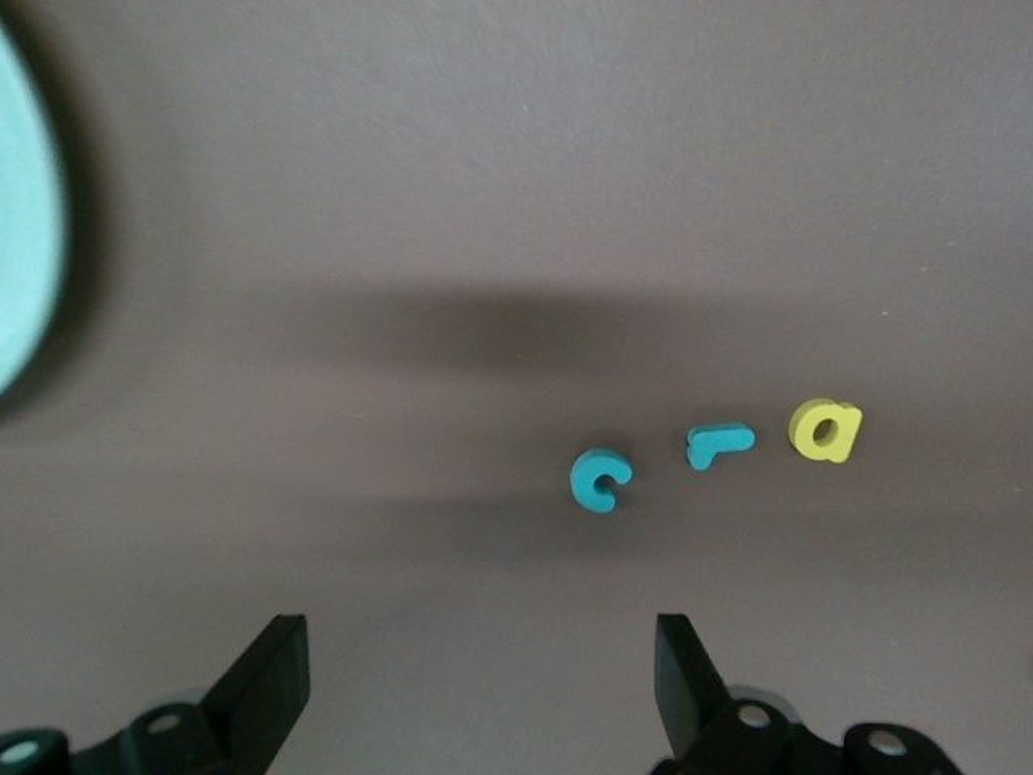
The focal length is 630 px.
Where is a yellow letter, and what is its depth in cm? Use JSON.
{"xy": [833, 448], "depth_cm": 25.4}
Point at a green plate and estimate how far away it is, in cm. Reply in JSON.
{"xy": [29, 168], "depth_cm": 19.9}
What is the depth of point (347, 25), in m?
0.206
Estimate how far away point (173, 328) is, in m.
0.233
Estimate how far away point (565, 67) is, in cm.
21.2
